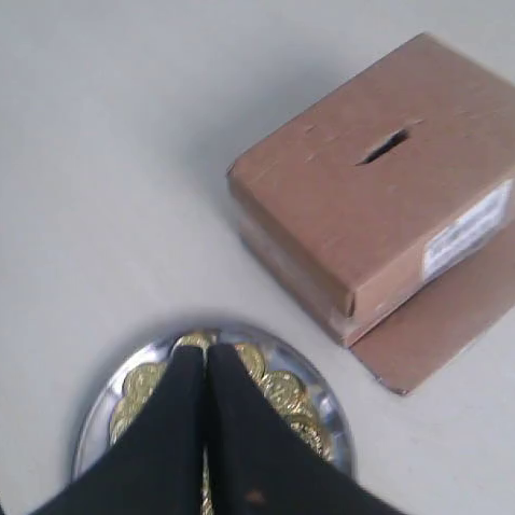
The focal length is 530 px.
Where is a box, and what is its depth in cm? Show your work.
Pixel: (392, 178)
Endpoints: (333, 93), (460, 259)
Span in the image = sqrt((460 - 333)**2 + (259 - 93)**2) = 209 px
Actual span ~ 15.4 cm
Distance from the camera = focal length * actual span / span in the image = 530 * 15.4 / 209 = 39.1 cm
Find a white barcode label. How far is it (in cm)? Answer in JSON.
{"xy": [484, 216], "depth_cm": 37.0}
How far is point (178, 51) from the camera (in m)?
0.61
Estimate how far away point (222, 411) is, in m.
0.09
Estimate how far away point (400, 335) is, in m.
0.41
